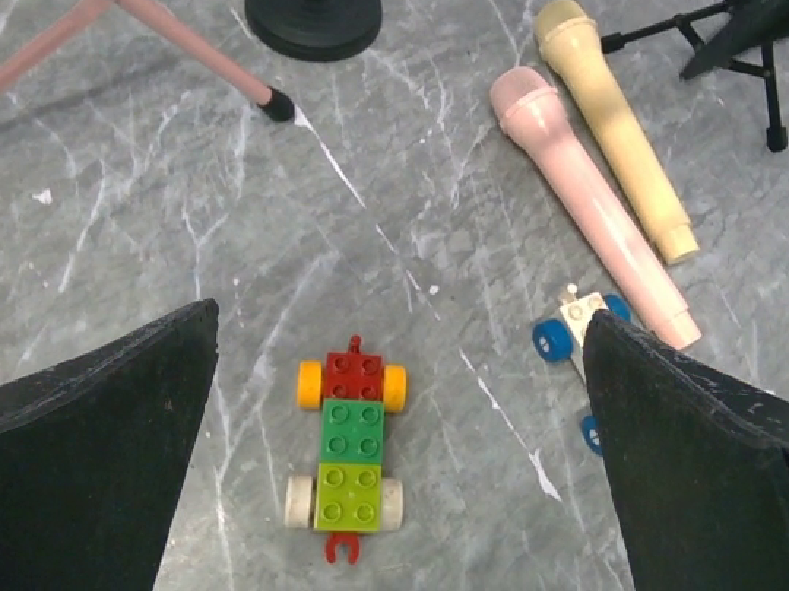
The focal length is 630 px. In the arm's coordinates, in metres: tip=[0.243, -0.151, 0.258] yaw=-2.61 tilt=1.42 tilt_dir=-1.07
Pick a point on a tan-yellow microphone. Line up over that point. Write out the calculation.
Tan-yellow microphone: at (566, 29)
Going straight down, the gripper lands at: (341, 471)
Error right in the image ≈ 0.153 m
Error up in the image ≈ 0.341 m
Image right, in the arm's axes = (cos(yaw), sin(yaw)) = (cos(-2.61), sin(-2.61)) = (-0.862, -0.507)
Image up, in the arm's axes = (-sin(yaw), cos(yaw)) = (0.507, -0.862)
Move = error right · image right + error up · image up = 0.153 · (-0.862, -0.507) + 0.341 · (0.507, -0.862) = (0.041, -0.372) m
Target = tip + move = (0.243, -0.151) + (0.041, -0.372) = (0.284, -0.523) m
Distance to move = √(0.041² + (-0.372)²) = 0.374 m
Lined up to begin with (within 0.02 m)? 0.374 ≥ 0.02, so no
